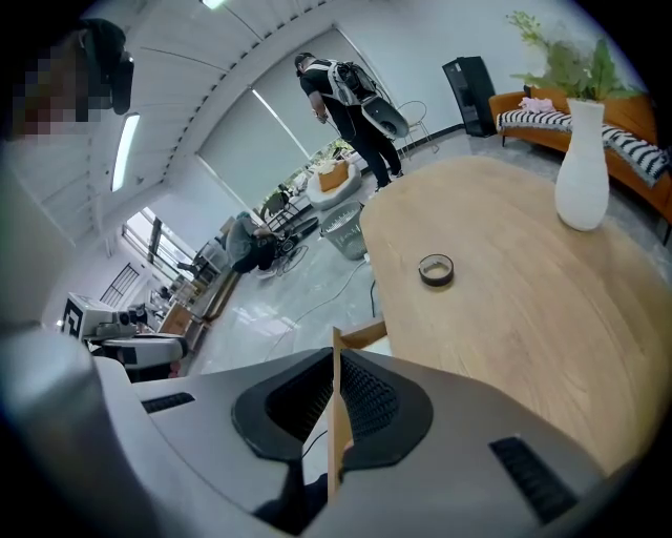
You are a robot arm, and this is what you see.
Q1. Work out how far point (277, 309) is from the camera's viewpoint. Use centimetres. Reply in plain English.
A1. Along the camera's viewing axis, point (277, 309) is 135 centimetres out.

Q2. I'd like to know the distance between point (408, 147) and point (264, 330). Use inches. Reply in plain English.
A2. The 3D distance between point (408, 147) and point (264, 330) comes to 133 inches.

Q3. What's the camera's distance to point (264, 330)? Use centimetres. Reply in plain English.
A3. Point (264, 330) is at a depth of 127 centimetres.

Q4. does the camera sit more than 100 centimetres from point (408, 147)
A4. yes

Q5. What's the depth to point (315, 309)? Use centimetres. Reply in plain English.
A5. The depth of point (315, 309) is 107 centimetres.

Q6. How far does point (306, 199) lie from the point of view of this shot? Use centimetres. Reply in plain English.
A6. The range from the camera to point (306, 199) is 287 centimetres.

